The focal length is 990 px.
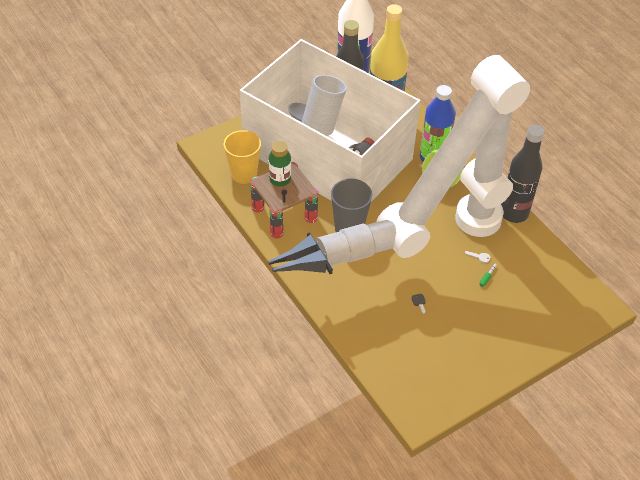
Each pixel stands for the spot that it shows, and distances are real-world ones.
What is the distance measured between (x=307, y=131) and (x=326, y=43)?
172.9 centimetres

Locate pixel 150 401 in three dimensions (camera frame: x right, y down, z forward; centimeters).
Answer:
(-45.2, 43.1, 264.1)

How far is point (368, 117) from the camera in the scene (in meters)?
2.092

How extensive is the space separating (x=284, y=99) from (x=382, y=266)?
1.517 feet

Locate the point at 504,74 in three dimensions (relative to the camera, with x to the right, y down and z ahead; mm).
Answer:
(310, -278, 1661)

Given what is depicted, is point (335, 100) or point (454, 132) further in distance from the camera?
point (335, 100)

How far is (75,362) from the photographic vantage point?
2.712m

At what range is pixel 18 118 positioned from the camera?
129.93 inches

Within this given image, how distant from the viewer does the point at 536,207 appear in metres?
3.098

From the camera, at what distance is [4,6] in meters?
3.667

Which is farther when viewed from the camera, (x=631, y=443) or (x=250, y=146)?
(x=631, y=443)

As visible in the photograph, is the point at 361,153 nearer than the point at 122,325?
Yes

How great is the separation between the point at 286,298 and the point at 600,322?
3.911ft

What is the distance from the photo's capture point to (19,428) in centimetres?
258.3

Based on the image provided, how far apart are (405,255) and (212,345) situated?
1085 millimetres

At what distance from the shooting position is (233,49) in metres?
3.541

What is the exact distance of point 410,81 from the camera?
3453mm
